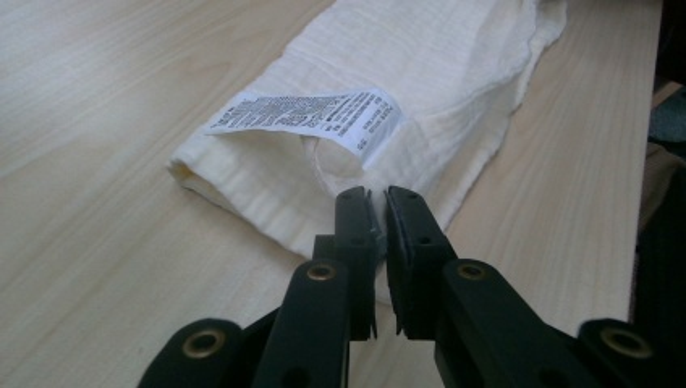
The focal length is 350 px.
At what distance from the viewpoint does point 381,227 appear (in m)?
0.109

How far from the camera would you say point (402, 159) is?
14.8cm

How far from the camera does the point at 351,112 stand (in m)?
0.137

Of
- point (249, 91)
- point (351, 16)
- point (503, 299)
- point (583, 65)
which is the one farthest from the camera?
point (583, 65)

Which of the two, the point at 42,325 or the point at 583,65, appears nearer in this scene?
the point at 42,325

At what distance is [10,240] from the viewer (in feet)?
0.469

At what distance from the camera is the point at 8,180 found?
6.14 inches

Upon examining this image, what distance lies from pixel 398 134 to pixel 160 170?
11.3cm

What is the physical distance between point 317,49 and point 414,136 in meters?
0.093

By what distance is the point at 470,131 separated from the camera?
187 mm

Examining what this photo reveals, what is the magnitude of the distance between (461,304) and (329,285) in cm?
2.5

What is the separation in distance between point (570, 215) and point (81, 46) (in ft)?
0.950

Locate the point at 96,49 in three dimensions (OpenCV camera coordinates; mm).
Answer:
(-145, -85, 204)

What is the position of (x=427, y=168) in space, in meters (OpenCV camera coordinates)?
(0.039, -0.012, 0.163)

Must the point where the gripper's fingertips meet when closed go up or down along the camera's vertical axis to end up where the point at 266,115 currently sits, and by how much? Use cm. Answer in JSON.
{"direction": "up", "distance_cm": 4.2}

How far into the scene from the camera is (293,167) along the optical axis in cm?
14.0

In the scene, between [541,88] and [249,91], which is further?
[541,88]

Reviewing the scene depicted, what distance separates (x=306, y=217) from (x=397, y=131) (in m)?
0.054

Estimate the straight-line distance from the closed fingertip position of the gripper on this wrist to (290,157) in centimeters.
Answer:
4.5

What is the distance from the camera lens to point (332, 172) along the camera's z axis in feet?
0.418

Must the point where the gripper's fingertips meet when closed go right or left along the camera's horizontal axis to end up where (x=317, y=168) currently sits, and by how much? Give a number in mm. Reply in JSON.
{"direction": "left", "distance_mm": 19}

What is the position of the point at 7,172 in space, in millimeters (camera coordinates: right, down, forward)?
(-152, -10, 158)

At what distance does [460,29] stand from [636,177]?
0.138 m

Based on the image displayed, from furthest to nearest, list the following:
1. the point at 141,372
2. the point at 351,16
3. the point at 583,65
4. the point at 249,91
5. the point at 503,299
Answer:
the point at 583,65 → the point at 351,16 → the point at 249,91 → the point at 141,372 → the point at 503,299

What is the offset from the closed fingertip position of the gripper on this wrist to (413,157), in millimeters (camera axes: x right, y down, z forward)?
(22, -24, 43)

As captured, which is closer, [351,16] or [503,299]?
[503,299]

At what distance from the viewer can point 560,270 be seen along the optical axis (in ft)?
0.540
